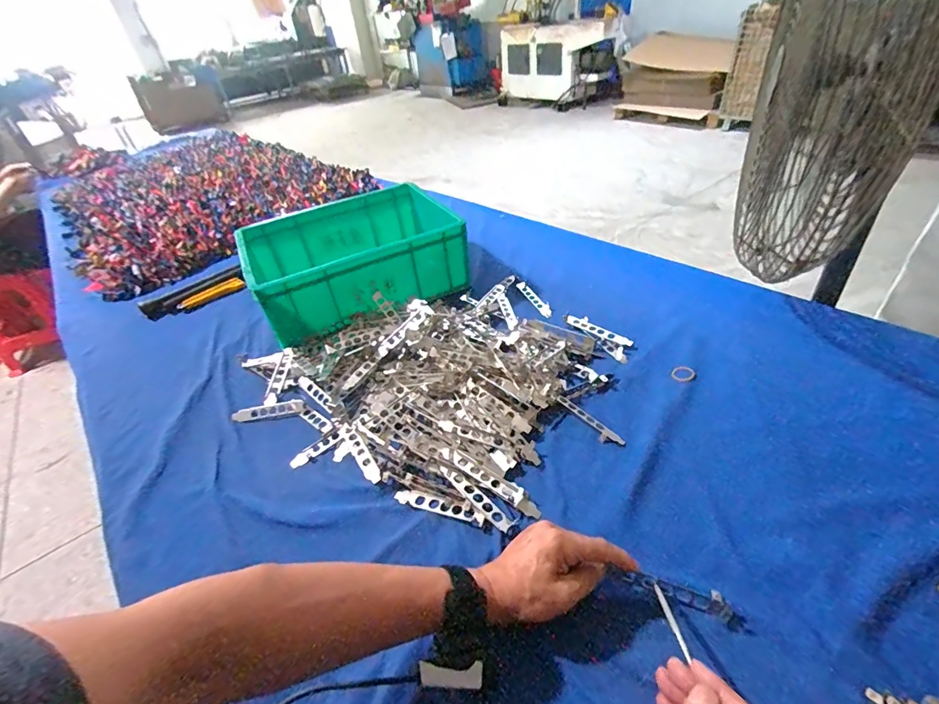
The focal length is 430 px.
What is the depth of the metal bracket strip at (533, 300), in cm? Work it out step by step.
Endpoints: (518, 282), (551, 317)
Actual size ≈ 9.3 cm
Apparent size = √((551 − 518)² + (317 − 282)²) = 48 px
Depth = focal length × actual size / apparent size = 430 × 9.3 / 48 = 83.3 cm
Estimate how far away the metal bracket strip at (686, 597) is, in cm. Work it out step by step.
Endpoints: (614, 571), (743, 628)
Actual size ≈ 13.4 cm
Apparent size = √((743 − 614)² + (628 − 571)²) = 141 px
Depth = focal length × actual size / apparent size = 430 × 13.4 / 141 = 40.9 cm
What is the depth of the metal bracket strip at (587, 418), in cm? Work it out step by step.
Endpoints: (557, 398), (622, 446)
Actual size ≈ 11.0 cm
Apparent size = √((622 − 557)² + (446 − 398)²) = 81 px
Depth = focal length × actual size / apparent size = 430 × 11.0 / 81 = 58.4 cm
